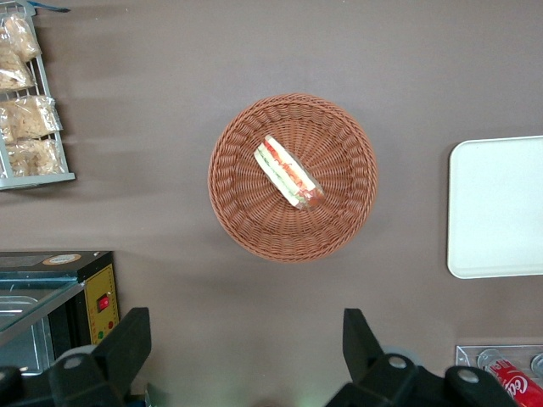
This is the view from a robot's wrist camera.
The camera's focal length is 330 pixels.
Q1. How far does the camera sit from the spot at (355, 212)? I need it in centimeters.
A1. 59.0cm from the camera.

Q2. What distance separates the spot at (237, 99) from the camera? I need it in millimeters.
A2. Close to 604mm.

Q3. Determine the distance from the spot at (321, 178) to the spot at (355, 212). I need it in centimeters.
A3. It's about 8.7cm.

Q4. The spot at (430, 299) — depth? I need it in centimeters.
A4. It's about 65.5cm away.

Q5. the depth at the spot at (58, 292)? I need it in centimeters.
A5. Estimated at 51.6cm.

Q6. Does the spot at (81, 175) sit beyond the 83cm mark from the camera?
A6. Nope.

